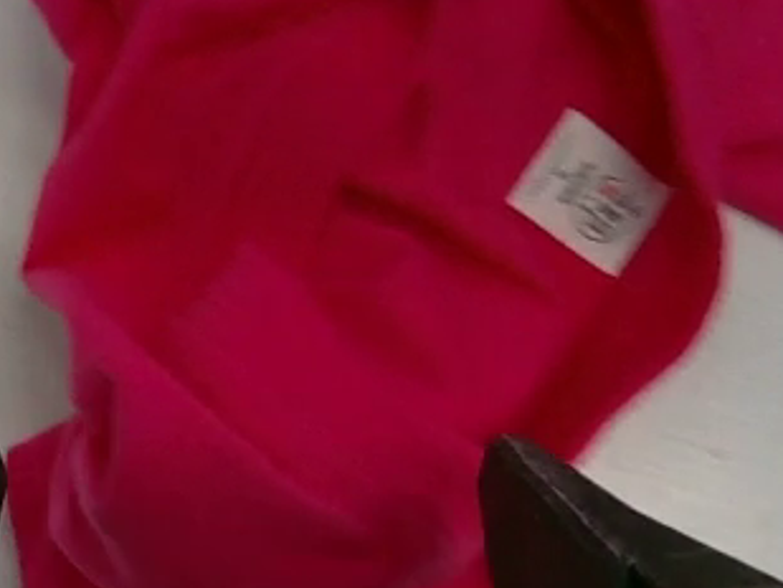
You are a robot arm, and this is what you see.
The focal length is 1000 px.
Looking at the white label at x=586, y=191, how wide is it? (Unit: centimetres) 3.1 centimetres.
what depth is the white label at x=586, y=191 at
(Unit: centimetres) 22.2 centimetres.
